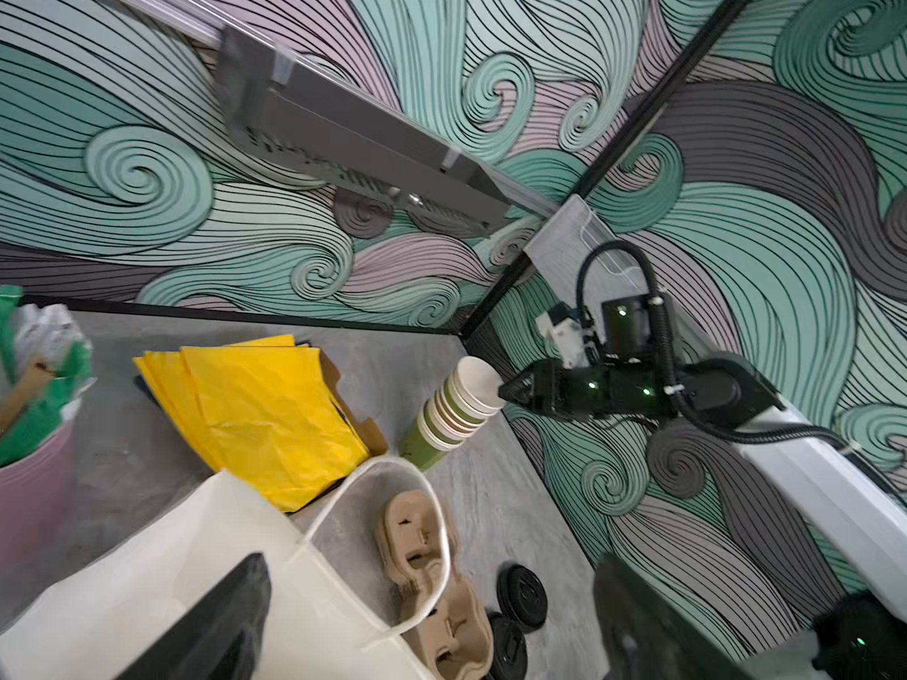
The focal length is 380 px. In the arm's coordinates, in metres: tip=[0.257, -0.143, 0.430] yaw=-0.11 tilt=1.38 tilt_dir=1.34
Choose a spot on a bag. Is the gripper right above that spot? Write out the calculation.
Bag: at (105, 612)
Spot straight below the gripper: below the picture
Gap right in the picture ≈ -0.077 m
Gap up in the picture ≈ 0.027 m
Picture right, in the arm's axes = (cos(yaw), sin(yaw)) = (cos(-0.11), sin(-0.11)) = (0.994, -0.110)
Picture up, in the arm's axes = (-sin(yaw), cos(yaw)) = (0.110, 0.994)
Move = gap right × picture right + gap up × picture up = -0.077 × (0.994, -0.110) + 0.027 × (0.110, 0.994) = (-0.074, 0.035) m
New position = tip + move = (0.257, -0.143) + (-0.074, 0.035) = (0.183, -0.108) m
Distance to move = √((-0.074)² + 0.035²) = 0.082 m
Lined up (within 0.02 m)? 0.082 ≥ 0.02, so no
